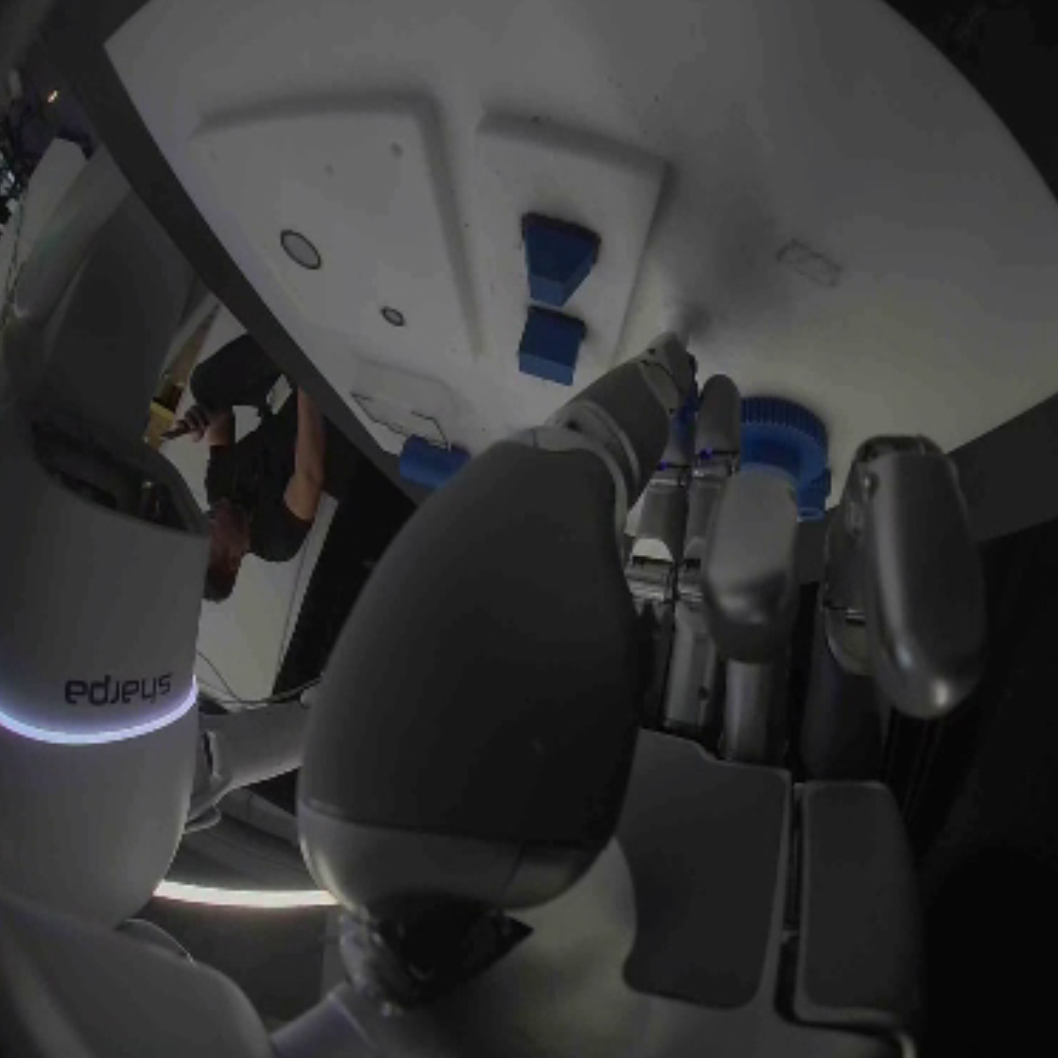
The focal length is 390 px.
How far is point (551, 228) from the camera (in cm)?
9.7
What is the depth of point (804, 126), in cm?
6.1
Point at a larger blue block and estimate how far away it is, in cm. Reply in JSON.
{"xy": [551, 341], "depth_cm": 12.9}
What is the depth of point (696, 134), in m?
0.073
